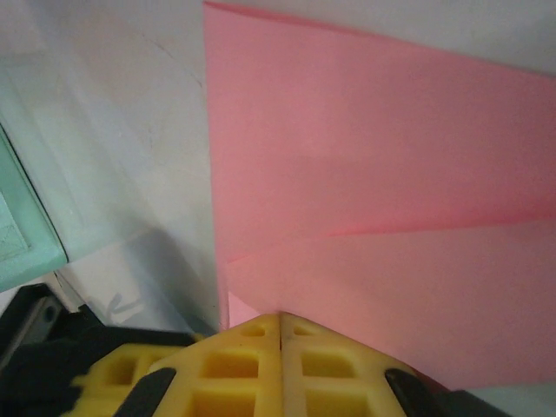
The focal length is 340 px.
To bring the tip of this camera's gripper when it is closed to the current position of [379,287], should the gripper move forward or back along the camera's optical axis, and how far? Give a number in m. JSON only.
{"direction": "back", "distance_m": 0.029}

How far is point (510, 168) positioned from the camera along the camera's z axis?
1.66 inches

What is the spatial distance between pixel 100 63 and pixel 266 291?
0.314 feet

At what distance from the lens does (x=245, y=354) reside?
0.235 feet

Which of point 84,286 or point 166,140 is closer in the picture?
point 166,140

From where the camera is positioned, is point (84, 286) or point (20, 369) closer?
point (20, 369)

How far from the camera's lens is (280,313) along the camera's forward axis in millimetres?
95

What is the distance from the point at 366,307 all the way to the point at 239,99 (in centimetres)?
5.1

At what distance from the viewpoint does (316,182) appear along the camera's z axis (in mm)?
66

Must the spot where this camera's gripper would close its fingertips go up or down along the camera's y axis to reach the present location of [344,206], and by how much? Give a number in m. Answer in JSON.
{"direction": "up", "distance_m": 0.034}

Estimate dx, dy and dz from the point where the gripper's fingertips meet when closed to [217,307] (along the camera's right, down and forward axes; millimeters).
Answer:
(-23, 3, 32)

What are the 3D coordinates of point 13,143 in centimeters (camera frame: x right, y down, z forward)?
(-27.4, -6.8, 35.2)

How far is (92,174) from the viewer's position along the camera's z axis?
17.9 centimetres

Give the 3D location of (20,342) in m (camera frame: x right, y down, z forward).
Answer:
(-0.094, 0.049, 0.124)

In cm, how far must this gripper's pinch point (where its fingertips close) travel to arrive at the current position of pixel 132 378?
6.2

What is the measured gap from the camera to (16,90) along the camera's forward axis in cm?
23.7

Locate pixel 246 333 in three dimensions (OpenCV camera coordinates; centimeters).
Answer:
(-0.7, 2.9, 8.0)

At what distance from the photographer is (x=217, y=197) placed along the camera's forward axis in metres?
0.095

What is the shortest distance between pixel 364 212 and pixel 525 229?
0.078ft

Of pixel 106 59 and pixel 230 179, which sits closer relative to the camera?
pixel 230 179

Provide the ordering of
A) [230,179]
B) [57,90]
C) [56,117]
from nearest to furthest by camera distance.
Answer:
[230,179]
[57,90]
[56,117]

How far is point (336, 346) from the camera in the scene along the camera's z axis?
0.072 metres

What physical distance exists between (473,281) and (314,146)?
3.4 cm

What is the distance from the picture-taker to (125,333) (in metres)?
0.124

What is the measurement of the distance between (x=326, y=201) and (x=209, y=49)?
0.136 ft

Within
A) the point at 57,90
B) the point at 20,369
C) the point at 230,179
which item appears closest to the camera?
the point at 230,179
